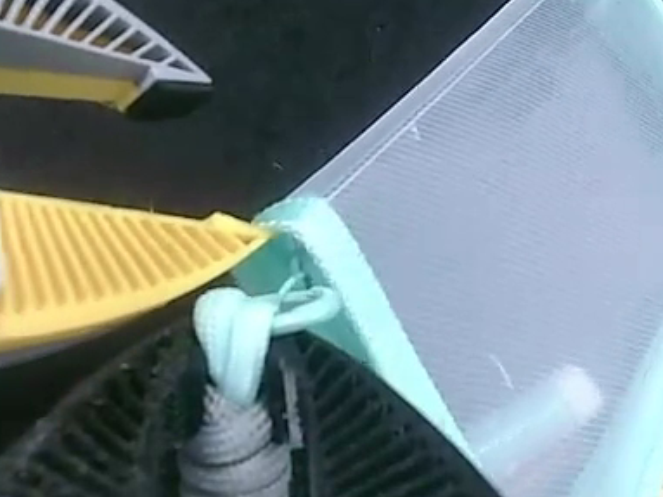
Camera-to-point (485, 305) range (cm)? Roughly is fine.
25 centimetres
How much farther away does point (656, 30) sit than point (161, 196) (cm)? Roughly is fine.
6 centimetres
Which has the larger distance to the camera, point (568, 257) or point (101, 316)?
point (568, 257)
